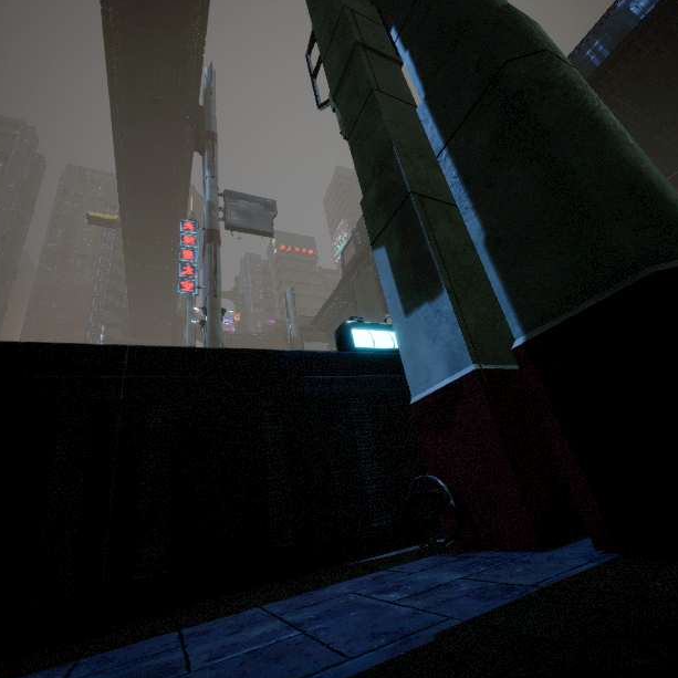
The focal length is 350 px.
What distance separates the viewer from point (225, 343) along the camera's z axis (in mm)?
55022

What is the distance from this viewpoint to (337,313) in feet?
112

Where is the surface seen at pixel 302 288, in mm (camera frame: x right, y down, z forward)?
(-7324, -10427, 71229)

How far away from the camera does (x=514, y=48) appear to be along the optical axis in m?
2.40

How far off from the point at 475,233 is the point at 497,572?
6.85 ft

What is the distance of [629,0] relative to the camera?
1227 centimetres

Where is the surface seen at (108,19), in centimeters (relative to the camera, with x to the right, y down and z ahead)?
(-1444, -2013, 2194)

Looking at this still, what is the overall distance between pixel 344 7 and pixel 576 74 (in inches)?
155

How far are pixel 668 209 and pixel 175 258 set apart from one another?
4514 centimetres

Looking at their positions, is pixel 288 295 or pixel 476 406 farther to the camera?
pixel 288 295

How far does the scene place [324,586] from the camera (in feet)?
7.30

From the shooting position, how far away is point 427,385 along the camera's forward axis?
2.95 m

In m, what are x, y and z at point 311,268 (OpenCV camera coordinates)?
(-5.78, -15.07, 74.27)

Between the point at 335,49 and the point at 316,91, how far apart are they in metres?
1.75

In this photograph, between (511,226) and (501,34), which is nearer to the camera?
(511,226)

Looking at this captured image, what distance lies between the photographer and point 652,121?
649 inches

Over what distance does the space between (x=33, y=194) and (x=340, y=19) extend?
292 ft

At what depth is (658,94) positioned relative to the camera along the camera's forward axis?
15.3 meters

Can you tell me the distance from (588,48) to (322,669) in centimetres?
1992

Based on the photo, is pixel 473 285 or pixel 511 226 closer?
pixel 511 226

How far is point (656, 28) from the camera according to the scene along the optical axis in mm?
12259

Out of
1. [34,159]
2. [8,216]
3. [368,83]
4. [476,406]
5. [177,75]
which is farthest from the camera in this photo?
[34,159]

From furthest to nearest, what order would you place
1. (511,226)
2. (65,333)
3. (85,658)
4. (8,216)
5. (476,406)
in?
(65,333)
(8,216)
(476,406)
(511,226)
(85,658)
